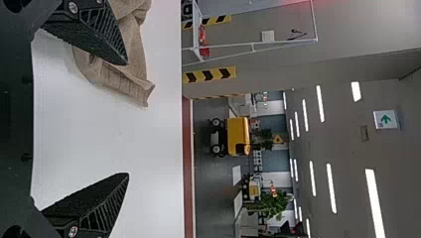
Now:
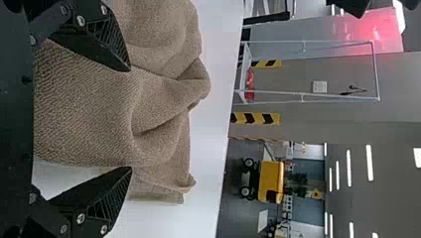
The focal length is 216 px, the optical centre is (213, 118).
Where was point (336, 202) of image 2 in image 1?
[297, 148]
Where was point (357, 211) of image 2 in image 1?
[315, 150]
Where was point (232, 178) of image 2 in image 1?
[202, 138]
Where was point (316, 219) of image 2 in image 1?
[283, 167]
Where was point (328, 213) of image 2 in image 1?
[292, 159]
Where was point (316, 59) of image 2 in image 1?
[262, 9]
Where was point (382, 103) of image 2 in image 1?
[320, 43]
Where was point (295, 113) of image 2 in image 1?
[249, 64]
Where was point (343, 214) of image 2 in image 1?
[304, 156]
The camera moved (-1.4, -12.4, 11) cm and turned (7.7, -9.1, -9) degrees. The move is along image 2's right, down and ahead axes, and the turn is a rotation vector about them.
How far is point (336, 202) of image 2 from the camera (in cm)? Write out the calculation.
Match in image 1: (297, 148)
Lens distortion: small
Without the rotation = (297, 148) rotated by (-7.7, 9.1, 9) degrees = (334, 199)
Shift in y = 199 - 202 = -3 px, too small to triangulate
Depth ~ 941.6 cm
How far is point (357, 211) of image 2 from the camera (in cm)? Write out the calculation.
Match in image 1: (315, 150)
Lens distortion: small
Without the rotation = (315, 150) rotated by (-7.7, 9.1, 9) degrees = (356, 206)
Shift in y = 206 - 211 = -5 px, too small to triangulate
Depth ~ 632.0 cm
